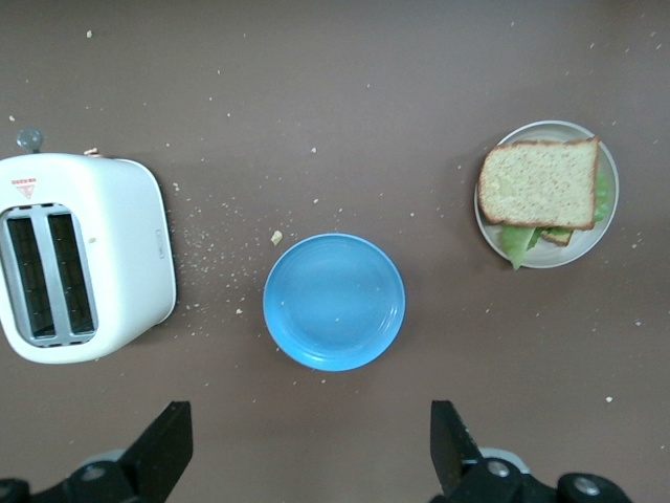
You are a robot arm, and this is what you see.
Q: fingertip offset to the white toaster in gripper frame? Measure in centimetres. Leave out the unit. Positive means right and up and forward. -24.9, 1.7, 25.2
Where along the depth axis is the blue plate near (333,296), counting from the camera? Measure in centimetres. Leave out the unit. 58.6
